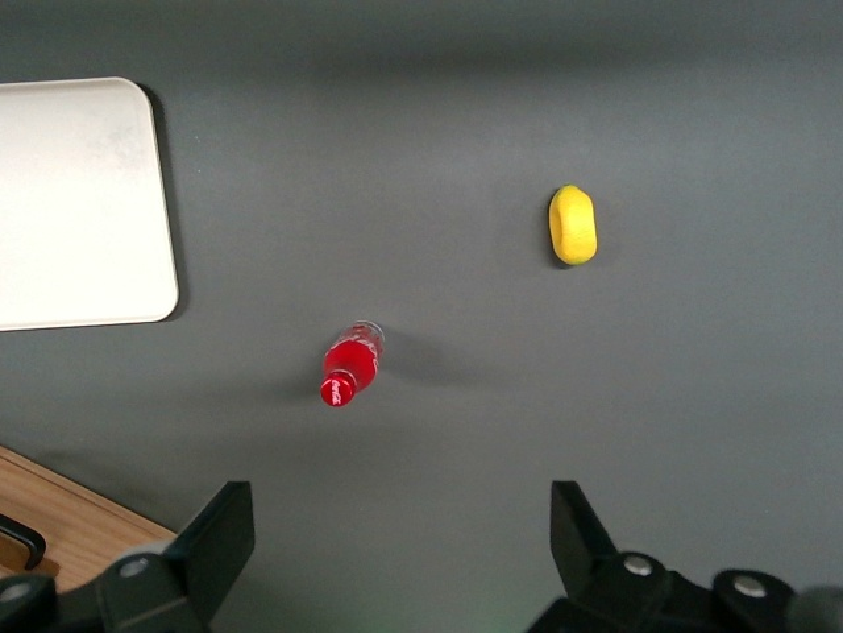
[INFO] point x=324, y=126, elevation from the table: 0 millimeters
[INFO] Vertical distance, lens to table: 594 millimeters
